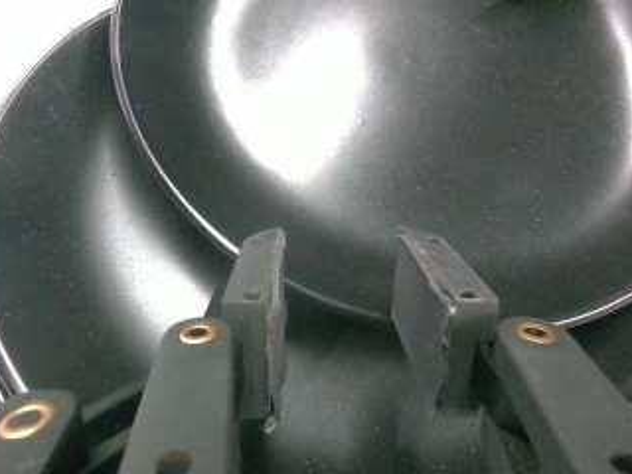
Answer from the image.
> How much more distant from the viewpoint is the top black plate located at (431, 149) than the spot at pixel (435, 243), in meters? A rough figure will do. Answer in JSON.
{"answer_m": 0.08}
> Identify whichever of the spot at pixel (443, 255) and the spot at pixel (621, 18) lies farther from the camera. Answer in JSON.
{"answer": "spot at pixel (621, 18)"}
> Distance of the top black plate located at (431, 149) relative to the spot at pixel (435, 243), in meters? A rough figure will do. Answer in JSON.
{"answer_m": 0.09}
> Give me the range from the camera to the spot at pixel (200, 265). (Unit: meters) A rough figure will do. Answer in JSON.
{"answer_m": 0.11}
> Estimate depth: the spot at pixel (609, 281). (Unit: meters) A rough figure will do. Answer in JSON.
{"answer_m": 0.13}
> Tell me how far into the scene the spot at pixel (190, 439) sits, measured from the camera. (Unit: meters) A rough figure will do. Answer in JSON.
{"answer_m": 0.05}
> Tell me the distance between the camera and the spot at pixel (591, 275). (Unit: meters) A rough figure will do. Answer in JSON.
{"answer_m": 0.13}
